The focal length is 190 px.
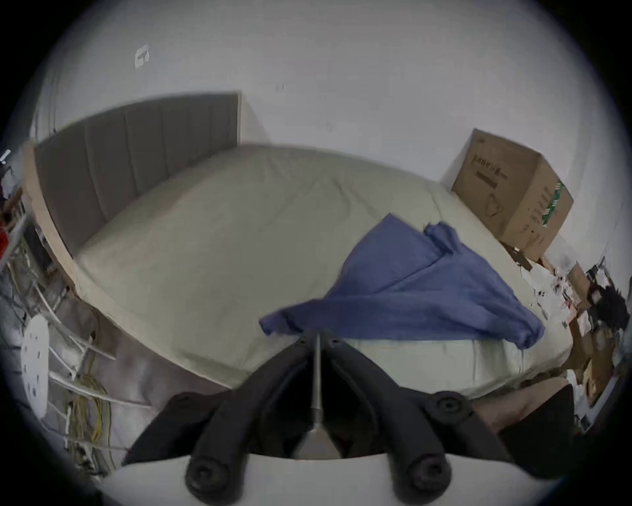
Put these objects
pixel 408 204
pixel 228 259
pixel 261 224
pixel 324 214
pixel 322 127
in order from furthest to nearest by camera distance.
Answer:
pixel 322 127, pixel 408 204, pixel 324 214, pixel 261 224, pixel 228 259

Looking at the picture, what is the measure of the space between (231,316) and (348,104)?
1197mm

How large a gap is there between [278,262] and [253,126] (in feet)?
3.770

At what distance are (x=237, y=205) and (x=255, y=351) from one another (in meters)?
0.388

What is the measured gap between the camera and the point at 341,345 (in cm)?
8.9

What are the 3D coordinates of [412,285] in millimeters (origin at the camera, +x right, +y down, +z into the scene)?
(175, 56, 307)

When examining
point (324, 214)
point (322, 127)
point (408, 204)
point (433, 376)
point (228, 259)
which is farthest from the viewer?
point (322, 127)

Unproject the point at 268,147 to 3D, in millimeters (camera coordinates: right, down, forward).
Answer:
(-317, -705, 1088)

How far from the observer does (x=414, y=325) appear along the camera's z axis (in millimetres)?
246

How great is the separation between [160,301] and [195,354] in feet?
0.367

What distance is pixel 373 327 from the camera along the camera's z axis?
23.9 cm

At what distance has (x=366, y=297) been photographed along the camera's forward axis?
10.08 inches

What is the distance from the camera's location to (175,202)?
45.0cm

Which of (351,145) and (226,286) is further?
(351,145)

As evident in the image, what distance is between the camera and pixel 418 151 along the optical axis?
0.972 metres

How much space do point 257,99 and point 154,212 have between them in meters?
0.993

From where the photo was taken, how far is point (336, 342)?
9.1 centimetres

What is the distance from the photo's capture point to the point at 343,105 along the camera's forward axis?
87.5 cm

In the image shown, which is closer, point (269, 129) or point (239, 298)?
point (239, 298)

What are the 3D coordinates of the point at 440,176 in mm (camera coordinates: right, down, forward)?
(863, -535, 1042)

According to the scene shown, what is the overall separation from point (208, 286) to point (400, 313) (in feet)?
0.979

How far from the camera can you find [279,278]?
301mm

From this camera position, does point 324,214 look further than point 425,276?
Yes
